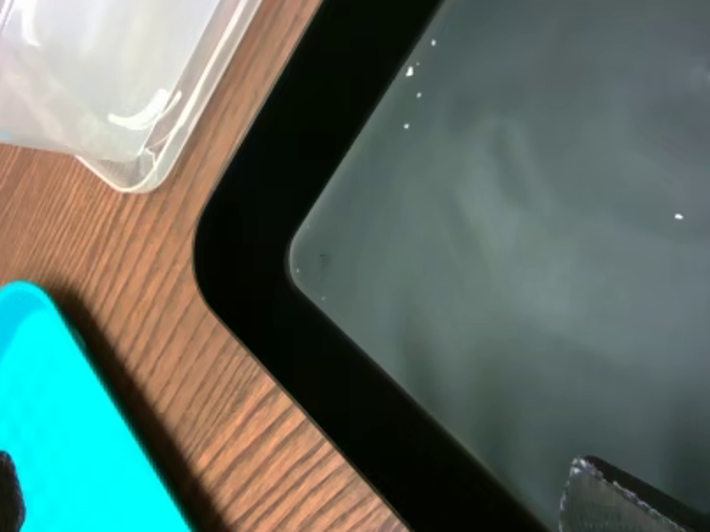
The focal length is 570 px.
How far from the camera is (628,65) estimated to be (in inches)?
6.60

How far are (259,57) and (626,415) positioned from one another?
184mm

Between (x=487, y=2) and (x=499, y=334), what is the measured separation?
10.5cm

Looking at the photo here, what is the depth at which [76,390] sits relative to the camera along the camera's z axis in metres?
0.273

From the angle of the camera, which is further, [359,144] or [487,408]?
[359,144]

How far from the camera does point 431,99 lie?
194 millimetres

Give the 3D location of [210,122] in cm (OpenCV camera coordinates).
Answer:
(-6.4, -6.3, 24.4)

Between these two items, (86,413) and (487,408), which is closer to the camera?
(487,408)

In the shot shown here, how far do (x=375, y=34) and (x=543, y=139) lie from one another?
0.062 meters

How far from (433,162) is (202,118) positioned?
0.111m

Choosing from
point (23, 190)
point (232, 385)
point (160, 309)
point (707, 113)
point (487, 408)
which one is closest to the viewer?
point (707, 113)

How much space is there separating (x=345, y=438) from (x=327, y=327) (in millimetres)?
49

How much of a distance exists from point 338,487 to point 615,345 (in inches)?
4.07

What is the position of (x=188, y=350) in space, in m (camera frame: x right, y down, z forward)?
(-0.073, 0.037, 0.241)

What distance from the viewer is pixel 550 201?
0.175 m

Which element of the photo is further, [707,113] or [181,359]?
[181,359]

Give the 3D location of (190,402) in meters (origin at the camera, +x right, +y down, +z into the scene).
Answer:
(-0.071, 0.059, 0.239)

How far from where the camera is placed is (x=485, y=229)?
0.602 feet

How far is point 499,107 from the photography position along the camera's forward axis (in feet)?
0.602

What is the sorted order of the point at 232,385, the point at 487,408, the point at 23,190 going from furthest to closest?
the point at 23,190, the point at 232,385, the point at 487,408

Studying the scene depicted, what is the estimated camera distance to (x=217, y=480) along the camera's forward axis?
23.0 centimetres

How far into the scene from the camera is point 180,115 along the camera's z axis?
0.807 ft

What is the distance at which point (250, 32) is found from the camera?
0.773 ft
